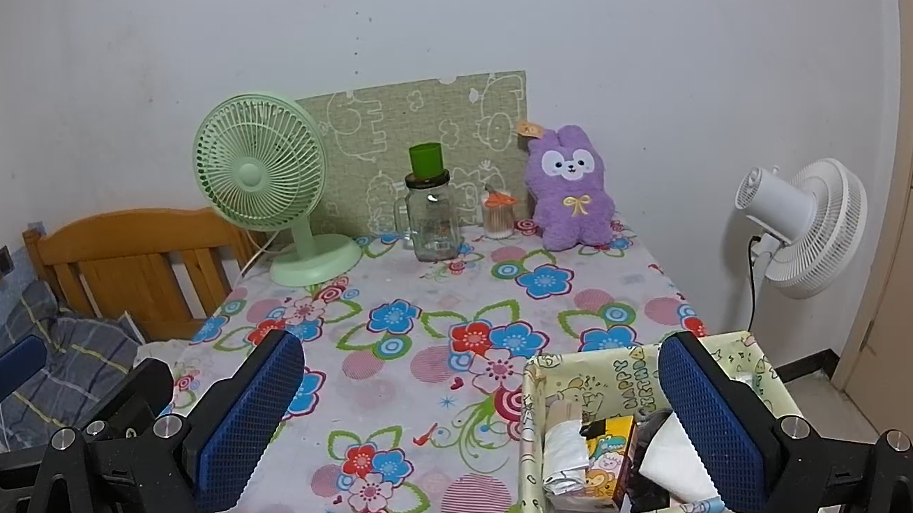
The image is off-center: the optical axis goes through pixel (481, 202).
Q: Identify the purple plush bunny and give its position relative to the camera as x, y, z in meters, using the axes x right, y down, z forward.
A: 0.154, -0.002, 0.687
